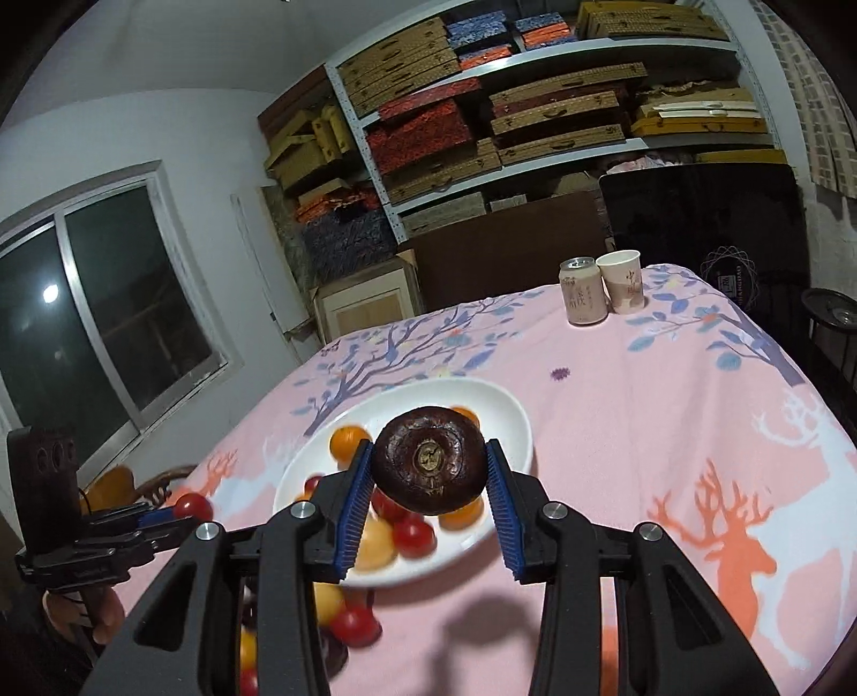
To pick up the dark fruit at <429, 460>, how wide is it across? I need it in inches.
about 1.6 inches
Depth of the paper cup at <620, 266> from the viewer? I need it in inches.
about 15.5 inches
So how far is the white plate at <501, 414> from the dark fruit at <429, 460>? I need it in inches.
about 8.4 inches
